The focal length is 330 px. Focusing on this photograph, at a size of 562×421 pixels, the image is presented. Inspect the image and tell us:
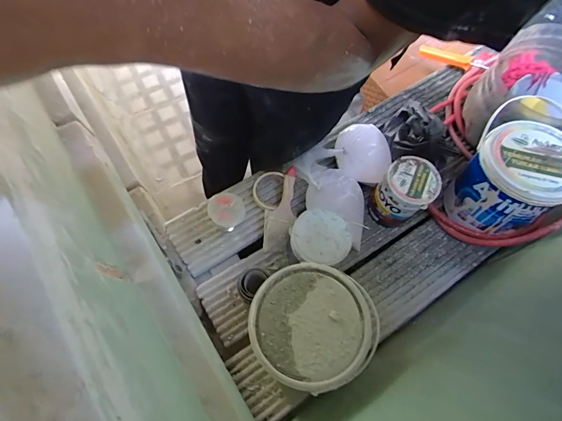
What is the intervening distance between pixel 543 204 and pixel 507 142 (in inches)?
5.08

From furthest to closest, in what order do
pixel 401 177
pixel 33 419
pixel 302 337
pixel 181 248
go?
1. pixel 181 248
2. pixel 401 177
3. pixel 302 337
4. pixel 33 419

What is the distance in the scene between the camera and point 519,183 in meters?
0.583

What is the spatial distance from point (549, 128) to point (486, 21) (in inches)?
20.20

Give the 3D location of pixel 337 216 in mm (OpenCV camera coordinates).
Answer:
(103, 12, 603)

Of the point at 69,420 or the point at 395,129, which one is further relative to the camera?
the point at 395,129

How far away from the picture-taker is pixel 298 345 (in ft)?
1.558

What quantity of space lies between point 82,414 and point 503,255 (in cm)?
75.0

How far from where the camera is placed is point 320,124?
0.623 m

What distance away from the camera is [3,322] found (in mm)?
163

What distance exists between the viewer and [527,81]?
691 millimetres

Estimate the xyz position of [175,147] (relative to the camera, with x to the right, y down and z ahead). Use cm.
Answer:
(-47.2, -27.9, 146.0)

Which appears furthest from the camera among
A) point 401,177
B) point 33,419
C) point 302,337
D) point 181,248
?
point 181,248

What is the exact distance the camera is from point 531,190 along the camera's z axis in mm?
567

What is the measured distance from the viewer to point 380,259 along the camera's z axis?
0.746 meters

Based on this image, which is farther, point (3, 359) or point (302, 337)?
point (302, 337)

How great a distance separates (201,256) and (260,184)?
21.6 cm

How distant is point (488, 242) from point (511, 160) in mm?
186

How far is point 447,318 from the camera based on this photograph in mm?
595

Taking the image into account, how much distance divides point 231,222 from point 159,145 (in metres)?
0.927

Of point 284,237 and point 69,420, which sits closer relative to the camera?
point 69,420

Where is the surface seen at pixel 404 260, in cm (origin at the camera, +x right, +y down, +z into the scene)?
(27.6, 11.1, 73.5)

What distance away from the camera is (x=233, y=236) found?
2.461 feet
